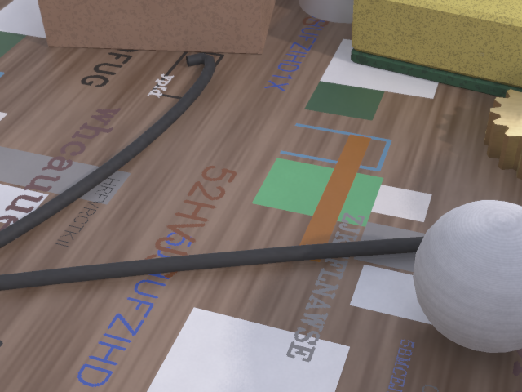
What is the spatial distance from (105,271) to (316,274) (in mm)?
68

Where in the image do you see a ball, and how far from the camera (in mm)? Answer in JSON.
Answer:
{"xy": [474, 275], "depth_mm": 199}

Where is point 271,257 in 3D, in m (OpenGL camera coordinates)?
(0.003, -0.020, -0.251)

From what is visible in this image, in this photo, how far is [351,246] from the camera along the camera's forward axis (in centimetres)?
25.3

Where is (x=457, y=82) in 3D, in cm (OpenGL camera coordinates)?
(8.5, 4.9, -33.2)

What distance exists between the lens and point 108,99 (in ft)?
1.102

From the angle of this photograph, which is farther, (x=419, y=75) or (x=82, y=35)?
(x=82, y=35)

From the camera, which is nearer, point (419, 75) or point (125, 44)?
point (419, 75)

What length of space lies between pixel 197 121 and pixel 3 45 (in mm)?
122

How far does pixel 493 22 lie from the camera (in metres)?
0.308

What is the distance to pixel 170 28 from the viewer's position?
35.8cm

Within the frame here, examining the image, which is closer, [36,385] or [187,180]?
[36,385]

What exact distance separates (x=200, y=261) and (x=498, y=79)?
15.6cm

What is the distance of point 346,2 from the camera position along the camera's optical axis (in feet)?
1.236

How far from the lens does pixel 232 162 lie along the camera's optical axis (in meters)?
0.298

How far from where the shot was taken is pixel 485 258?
199 mm

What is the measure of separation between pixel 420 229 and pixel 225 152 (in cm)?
8.4

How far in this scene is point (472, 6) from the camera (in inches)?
12.37
